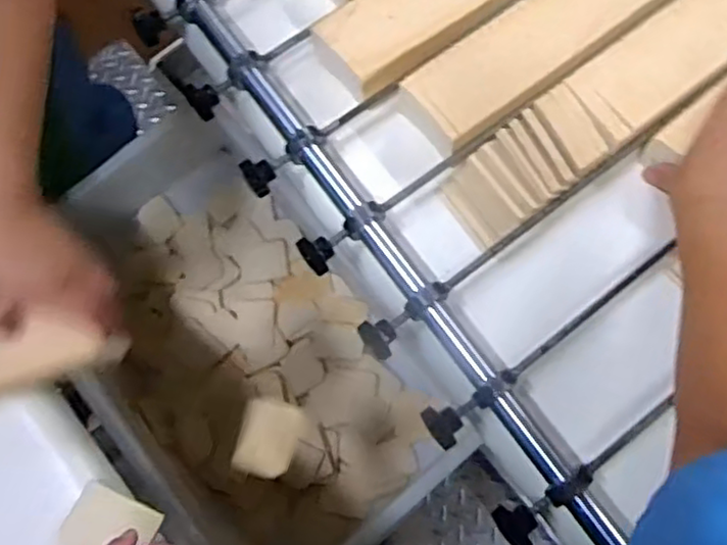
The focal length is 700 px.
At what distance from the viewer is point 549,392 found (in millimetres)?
591

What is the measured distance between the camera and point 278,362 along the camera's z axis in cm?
105.0

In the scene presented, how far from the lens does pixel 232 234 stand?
1.021 m

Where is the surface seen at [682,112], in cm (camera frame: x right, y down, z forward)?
(27.7, -13.9, 60.5)

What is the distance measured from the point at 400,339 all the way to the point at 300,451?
21.0 cm

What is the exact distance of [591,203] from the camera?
2.083 feet

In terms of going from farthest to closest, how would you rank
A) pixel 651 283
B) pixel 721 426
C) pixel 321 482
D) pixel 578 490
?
1. pixel 321 482
2. pixel 651 283
3. pixel 578 490
4. pixel 721 426

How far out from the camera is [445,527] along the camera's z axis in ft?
4.555

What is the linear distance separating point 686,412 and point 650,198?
25.6cm

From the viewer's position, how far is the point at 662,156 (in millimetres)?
645

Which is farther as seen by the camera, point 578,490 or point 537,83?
point 537,83

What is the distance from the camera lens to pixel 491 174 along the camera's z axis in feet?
2.020

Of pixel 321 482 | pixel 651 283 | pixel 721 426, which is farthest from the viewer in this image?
pixel 321 482

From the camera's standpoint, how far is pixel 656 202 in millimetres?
623

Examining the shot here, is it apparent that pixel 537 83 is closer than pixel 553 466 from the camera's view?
No

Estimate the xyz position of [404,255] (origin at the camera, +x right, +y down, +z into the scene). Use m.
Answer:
(0.036, -0.015, 0.617)

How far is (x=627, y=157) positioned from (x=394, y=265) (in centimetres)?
25.1

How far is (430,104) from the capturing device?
61.6cm

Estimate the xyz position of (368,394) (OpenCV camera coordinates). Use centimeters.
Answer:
(0.7, 17.7, 102.3)

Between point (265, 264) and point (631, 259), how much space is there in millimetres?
581

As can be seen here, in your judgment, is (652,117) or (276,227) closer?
(652,117)

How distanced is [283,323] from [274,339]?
0.029 metres

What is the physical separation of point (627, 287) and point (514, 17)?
0.875ft
